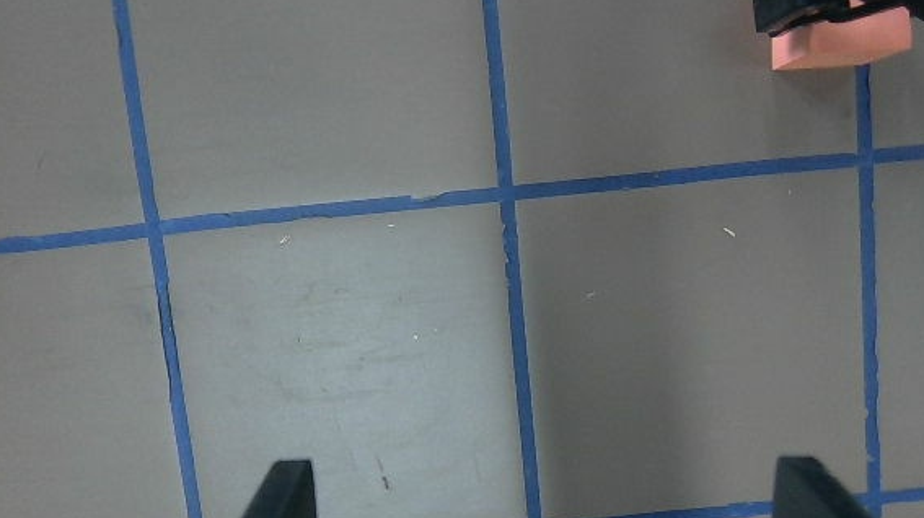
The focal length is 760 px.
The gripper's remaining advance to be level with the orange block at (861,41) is 315 millimeters.
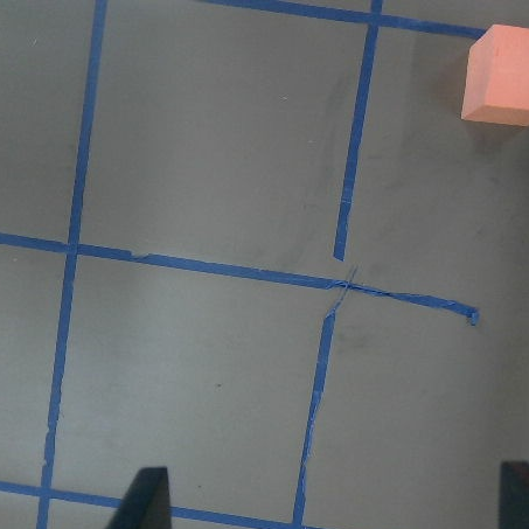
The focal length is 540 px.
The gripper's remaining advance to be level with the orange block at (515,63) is 283 millimeters.
